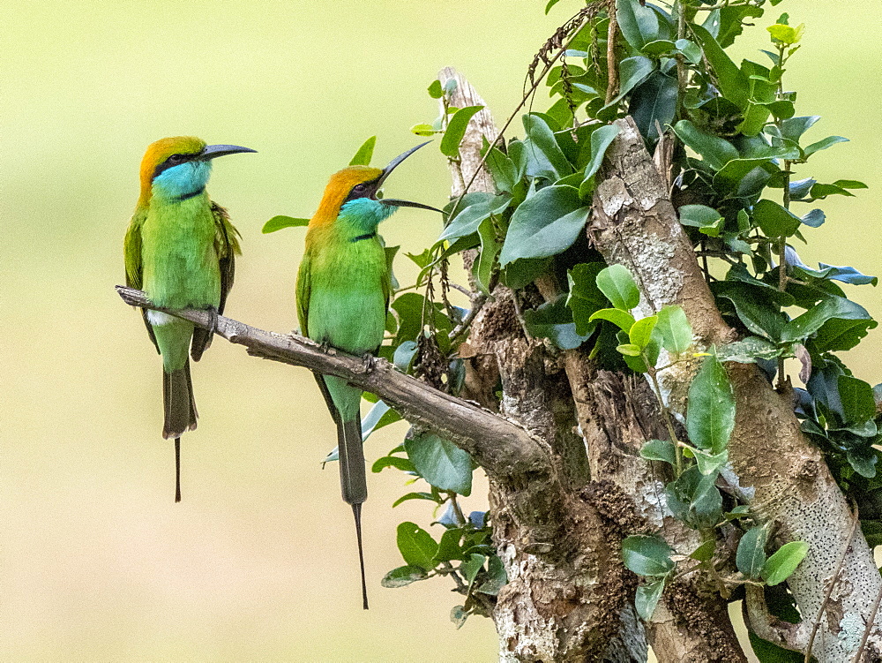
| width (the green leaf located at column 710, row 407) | 1.9 cm |
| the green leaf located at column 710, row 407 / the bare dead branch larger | The bare dead branch |
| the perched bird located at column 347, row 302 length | 22.2 cm |
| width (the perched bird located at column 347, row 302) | 4.5 cm |
